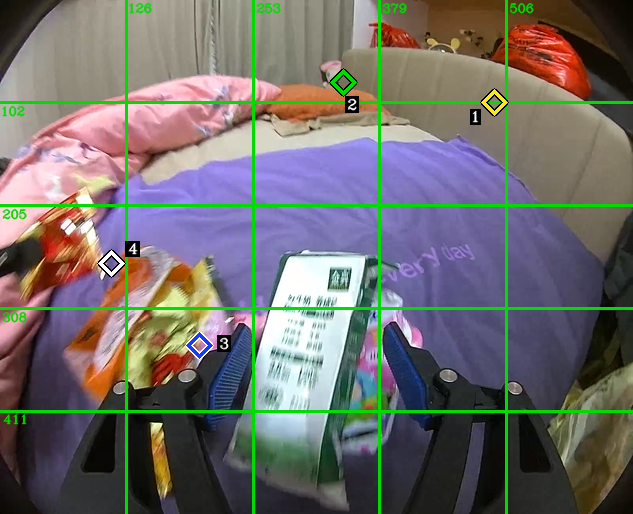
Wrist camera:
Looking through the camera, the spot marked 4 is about 237 mm away.
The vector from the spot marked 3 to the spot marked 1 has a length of 829 mm.
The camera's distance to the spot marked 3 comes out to 131 mm.
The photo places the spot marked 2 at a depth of 1069 mm.
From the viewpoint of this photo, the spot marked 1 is 438 mm away.
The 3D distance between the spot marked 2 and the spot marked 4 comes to 1369 mm.
